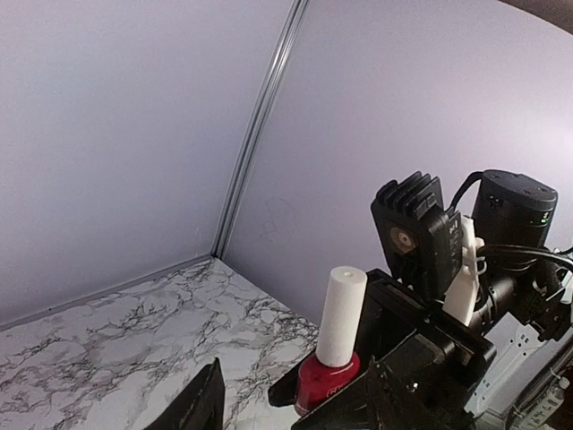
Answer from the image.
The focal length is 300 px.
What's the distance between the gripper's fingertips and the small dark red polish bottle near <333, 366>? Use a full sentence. From the fingertips, the distance to the small dark red polish bottle near <333, 366> comes to 3.8 centimetres.
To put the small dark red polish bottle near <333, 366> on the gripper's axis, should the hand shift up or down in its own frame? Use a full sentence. For pointing at the small dark red polish bottle near <333, 366>, the required vertical shift in gripper coordinates is down.
